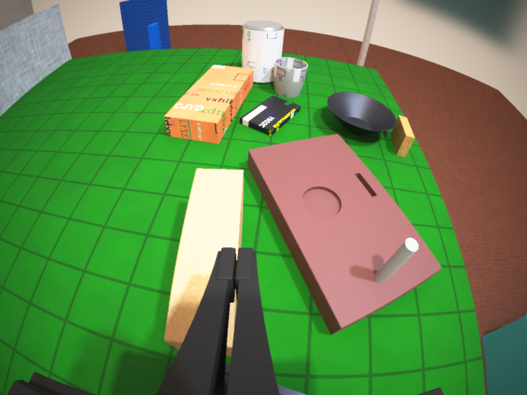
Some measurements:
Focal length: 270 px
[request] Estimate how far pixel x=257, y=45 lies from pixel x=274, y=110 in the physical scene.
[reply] 5 inches
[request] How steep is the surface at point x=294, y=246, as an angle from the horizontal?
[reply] 89 deg
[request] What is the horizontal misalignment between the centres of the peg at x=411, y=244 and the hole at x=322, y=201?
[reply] 4 inches
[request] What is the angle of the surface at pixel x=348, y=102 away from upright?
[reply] 45 deg
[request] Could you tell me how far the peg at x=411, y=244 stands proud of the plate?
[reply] 2 inches
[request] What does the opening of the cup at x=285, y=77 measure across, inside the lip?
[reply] 2 inches
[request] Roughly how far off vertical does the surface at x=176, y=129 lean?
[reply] 0 deg
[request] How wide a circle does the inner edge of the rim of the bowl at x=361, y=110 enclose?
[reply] 4 inches
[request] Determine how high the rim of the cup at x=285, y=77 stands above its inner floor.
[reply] 2 inches
